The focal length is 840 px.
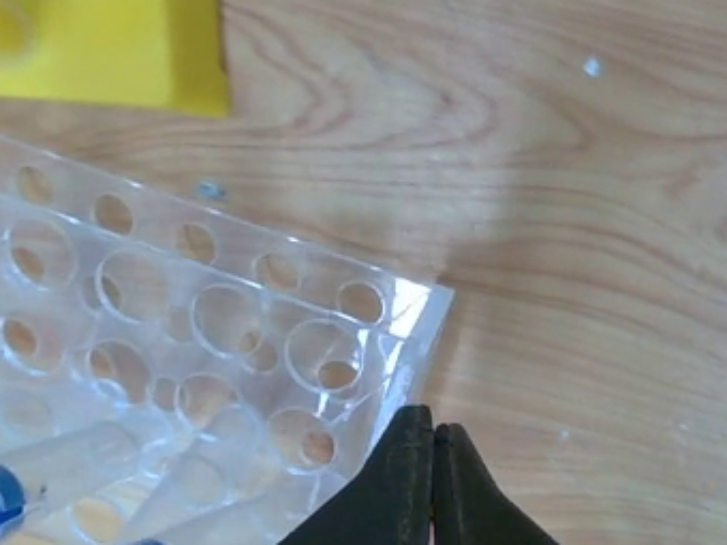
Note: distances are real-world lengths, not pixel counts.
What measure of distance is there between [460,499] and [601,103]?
8.9cm

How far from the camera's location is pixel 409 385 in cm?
18.4

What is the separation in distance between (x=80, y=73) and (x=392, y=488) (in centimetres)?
10.6

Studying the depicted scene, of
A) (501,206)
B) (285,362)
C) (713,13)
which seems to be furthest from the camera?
(285,362)

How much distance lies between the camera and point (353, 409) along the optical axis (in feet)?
0.618

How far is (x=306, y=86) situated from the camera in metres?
0.172

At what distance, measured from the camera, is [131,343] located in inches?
7.83

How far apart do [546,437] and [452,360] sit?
0.090ft

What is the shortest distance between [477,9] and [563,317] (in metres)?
0.063

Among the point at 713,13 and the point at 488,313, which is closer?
the point at 713,13

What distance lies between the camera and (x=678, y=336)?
16.7cm

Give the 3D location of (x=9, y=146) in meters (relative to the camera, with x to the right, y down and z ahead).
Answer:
(-0.078, -0.027, 0.194)

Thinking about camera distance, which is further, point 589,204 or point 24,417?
point 24,417

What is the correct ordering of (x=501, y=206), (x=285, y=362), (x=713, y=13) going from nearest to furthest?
(x=713, y=13) < (x=501, y=206) < (x=285, y=362)

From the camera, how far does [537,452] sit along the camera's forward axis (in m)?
0.184

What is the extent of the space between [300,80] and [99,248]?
0.203ft

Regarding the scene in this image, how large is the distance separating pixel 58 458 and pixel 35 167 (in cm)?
6.5

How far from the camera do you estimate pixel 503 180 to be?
0.549 feet

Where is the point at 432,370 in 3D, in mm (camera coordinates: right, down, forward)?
(16, 22, 184)

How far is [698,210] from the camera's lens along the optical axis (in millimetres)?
159

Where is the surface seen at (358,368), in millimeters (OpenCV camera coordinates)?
(-1, 22, 186)

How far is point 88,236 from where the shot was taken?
0.639 ft
